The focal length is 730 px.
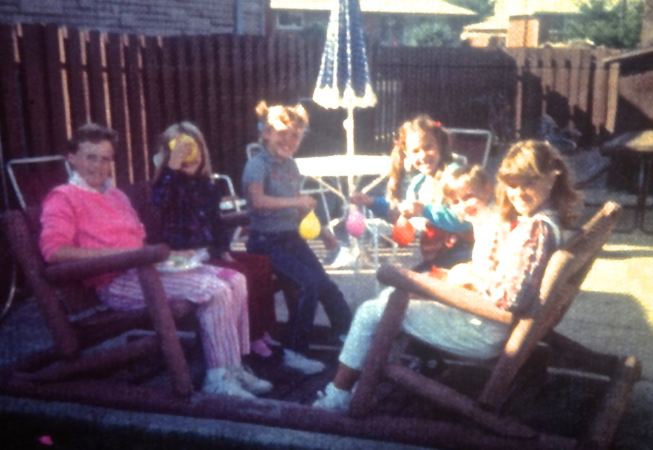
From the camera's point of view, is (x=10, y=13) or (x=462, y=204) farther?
(x=10, y=13)

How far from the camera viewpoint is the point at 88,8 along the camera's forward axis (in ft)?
29.1

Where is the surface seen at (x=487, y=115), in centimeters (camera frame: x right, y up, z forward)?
(354, 240, 1608)

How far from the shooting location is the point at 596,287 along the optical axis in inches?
200

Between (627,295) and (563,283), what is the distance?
275 cm

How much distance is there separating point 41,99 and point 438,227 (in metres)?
3.20

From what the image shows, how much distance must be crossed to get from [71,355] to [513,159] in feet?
6.26

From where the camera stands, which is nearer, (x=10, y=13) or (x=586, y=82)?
(x=10, y=13)

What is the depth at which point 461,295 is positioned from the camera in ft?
8.38

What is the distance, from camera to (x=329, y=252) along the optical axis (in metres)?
6.09

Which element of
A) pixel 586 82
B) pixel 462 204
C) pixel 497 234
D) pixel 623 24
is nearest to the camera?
pixel 497 234

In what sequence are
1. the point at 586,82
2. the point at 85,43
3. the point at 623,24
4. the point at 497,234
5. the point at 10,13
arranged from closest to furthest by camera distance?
the point at 497,234 → the point at 85,43 → the point at 10,13 → the point at 586,82 → the point at 623,24

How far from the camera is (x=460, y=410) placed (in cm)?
257

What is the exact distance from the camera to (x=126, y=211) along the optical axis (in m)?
3.38

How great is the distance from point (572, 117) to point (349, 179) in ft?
33.3

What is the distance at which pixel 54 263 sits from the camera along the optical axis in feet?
9.58

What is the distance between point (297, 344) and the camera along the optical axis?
3642 mm

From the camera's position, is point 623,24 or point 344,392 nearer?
point 344,392

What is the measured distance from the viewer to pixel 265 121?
3828 millimetres

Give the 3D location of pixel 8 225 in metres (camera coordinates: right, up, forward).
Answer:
(-1.25, 0.00, 2.88)

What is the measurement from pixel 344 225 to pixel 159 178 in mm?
3655

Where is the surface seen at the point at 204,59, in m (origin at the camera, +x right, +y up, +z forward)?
(-1.20, 1.63, 7.19)

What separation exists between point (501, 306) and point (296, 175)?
5.49 feet
